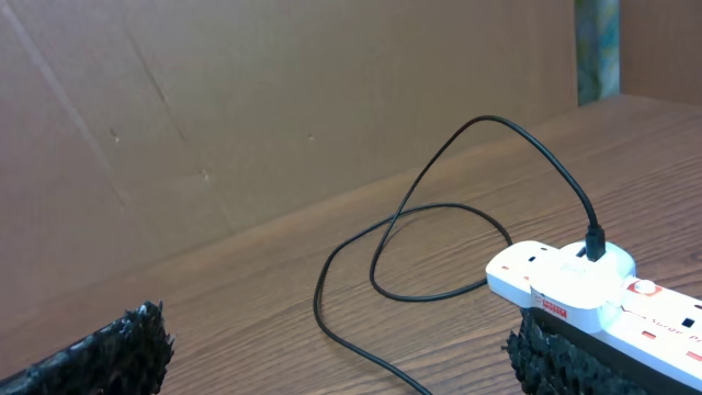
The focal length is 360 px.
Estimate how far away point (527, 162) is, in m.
0.51
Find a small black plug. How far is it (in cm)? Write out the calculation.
Position in the image: (596, 251)
Opposite edges: (595, 227), (595, 260)
Size in the image = 260 - 227 = 33 px
True size ≈ 2.4 cm
Depth = focal length * true size / size in the image = 360 * 2.4 / 33 = 26.2 cm
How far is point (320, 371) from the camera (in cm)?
31.4
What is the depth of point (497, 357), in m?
0.27
